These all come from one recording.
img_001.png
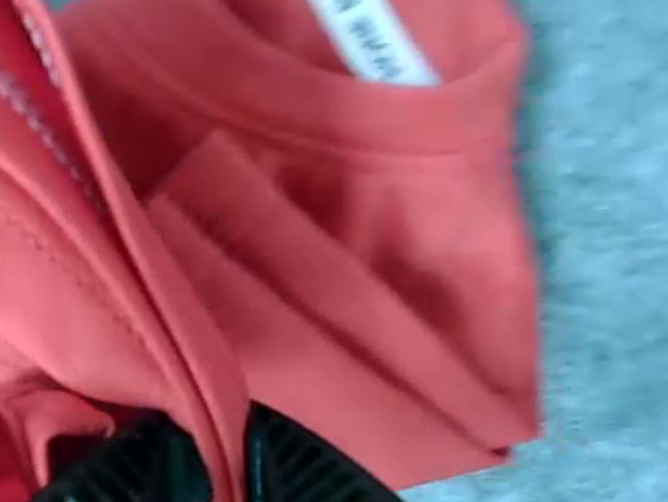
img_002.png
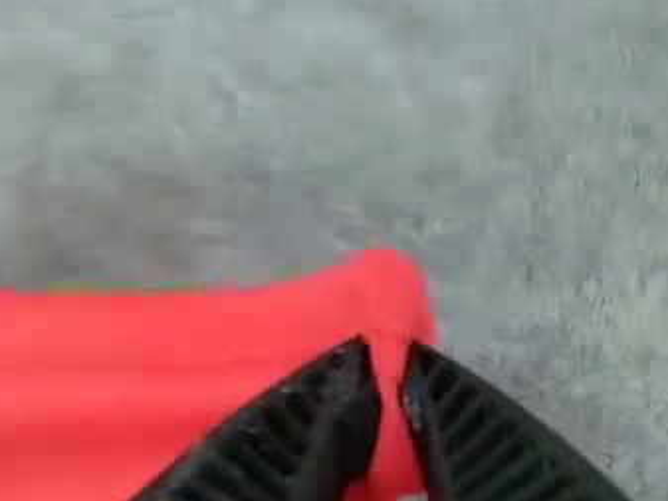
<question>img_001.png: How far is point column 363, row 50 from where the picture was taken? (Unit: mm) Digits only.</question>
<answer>158</answer>
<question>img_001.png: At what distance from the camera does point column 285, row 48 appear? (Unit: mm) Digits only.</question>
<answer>156</answer>
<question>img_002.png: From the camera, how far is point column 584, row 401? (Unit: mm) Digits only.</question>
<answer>212</answer>
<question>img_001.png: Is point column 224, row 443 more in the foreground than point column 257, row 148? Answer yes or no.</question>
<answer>yes</answer>
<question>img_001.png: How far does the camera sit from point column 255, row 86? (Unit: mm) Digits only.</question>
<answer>156</answer>
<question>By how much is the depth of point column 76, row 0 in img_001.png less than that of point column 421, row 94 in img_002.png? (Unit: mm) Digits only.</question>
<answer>54</answer>
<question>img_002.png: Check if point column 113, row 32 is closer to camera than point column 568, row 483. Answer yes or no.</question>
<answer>no</answer>
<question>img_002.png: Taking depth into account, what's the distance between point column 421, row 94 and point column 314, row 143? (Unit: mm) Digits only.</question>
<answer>27</answer>
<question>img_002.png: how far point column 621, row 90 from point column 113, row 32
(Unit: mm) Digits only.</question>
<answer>116</answer>
